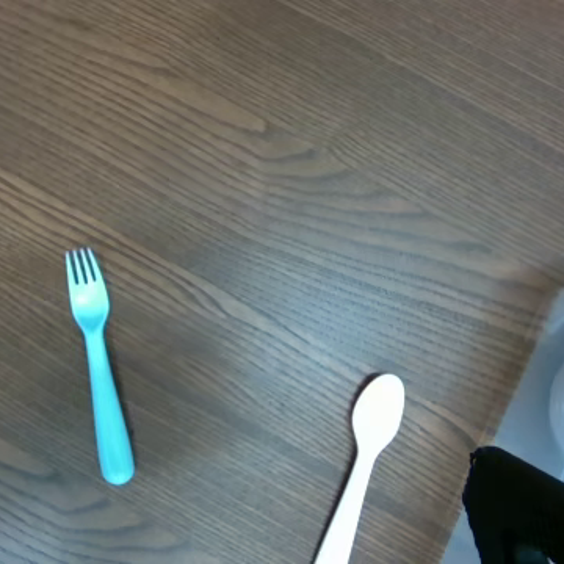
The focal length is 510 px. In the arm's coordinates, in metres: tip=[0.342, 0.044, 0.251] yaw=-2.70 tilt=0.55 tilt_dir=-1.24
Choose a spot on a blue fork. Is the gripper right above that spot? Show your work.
Blue fork: pixel (88, 292)
Where the gripper would land: (194, 366)
Error right in the image ≈ -0.073 m
Error up in the image ≈ 0.050 m
Image right, in the arm's axes = (cos(yaw), sin(yaw)) = (cos(-2.70), sin(-2.70)) = (-0.904, -0.427)
Image up, in the arm's axes = (-sin(yaw), cos(yaw)) = (0.427, -0.904)
Move = error right · image right + error up · image up = -0.073 · (-0.904, -0.427) + 0.050 · (0.427, -0.904) = (0.087, -0.014) m
Goal = tip + move = (0.342, 0.044) + (0.087, -0.014) = (0.429, 0.030) m
Distance to move = √(0.087² + (-0.014)²) = 0.088 m
Lined up (within 0.02 m)? 0.088 ≥ 0.02, so no
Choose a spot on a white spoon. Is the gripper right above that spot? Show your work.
White spoon: pixel (378, 412)
Where the gripper would land: (194, 366)
Error right in the image ≈ 0.125 m
Error up in the image ≈ -0.030 m
Image right, in the arm's axes = (cos(yaw), sin(yaw)) = (cos(-2.70), sin(-2.70)) = (-0.904, -0.427)
Image up, in the arm's axes = (-sin(yaw), cos(yaw)) = (0.427, -0.904)
Move = error right · image right + error up · image up = 0.125 · (-0.904, -0.427) + (-0.030) · (0.427, -0.904) = (-0.126, -0.026) m
Goal = tip + move = (0.342, 0.044) + (-0.126, -0.026) = (0.216, 0.018) m
Distance to move = √((-0.126)² + (-0.026)²) = 0.129 m
Lined up (within 0.02 m)? 0.129 ≥ 0.02, so no
